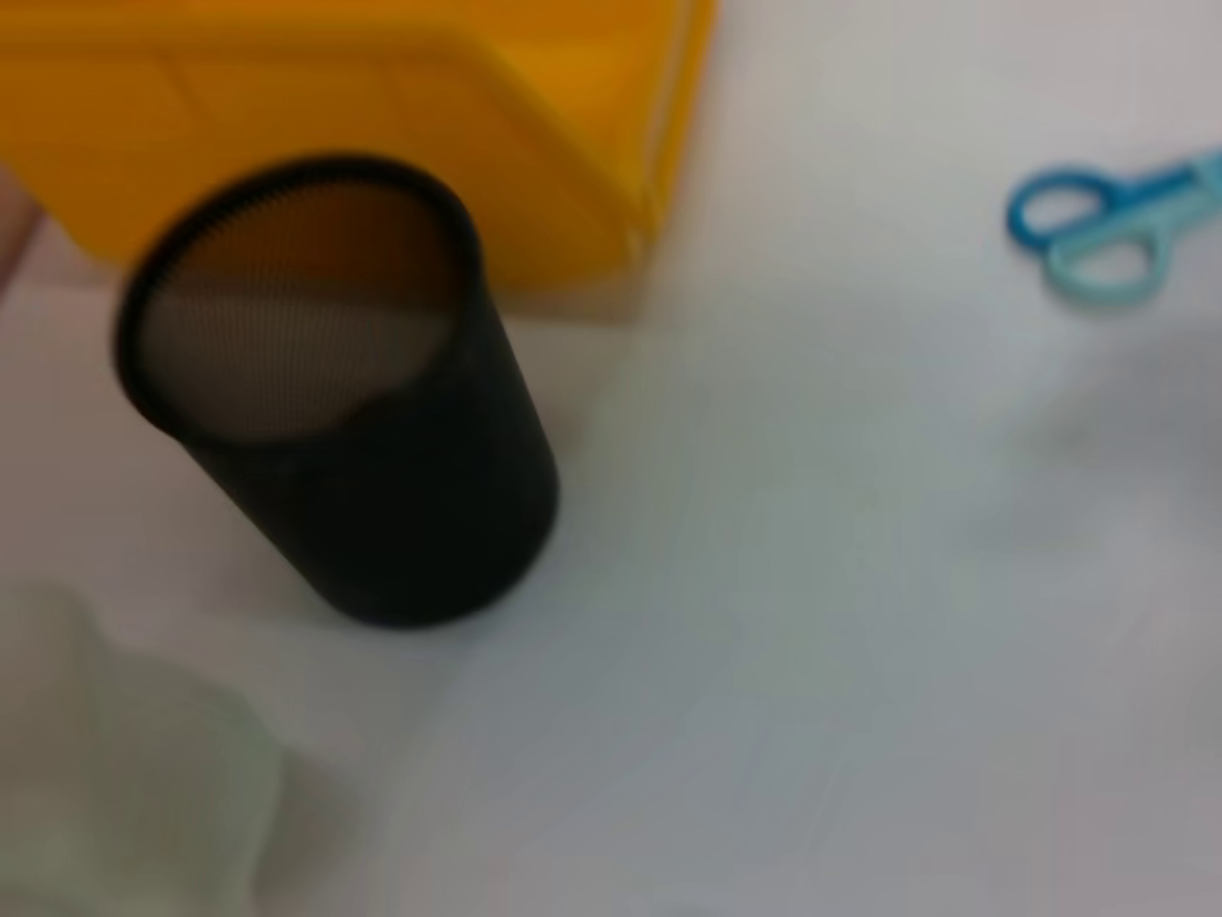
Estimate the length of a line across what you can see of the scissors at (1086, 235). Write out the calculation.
True span ≈ 5.0 cm
Edge pixels: (1018, 242), (1193, 226)
Span in pixels = √((1193 - 1018)² + (242 - 226)²) = 176 px
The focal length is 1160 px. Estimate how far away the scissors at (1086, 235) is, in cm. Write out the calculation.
Distance from the camera = focal length · true span / span in pixels = 1160 · 5.0 / 176 = 33.0 cm
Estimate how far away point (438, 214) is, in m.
0.272
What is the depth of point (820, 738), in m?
0.289
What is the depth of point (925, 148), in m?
0.383
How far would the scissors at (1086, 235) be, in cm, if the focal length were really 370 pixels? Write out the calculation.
Distance from the camera = focal length · true span / span in pixels = 370 · 5.0 / 176 = 10.5 cm
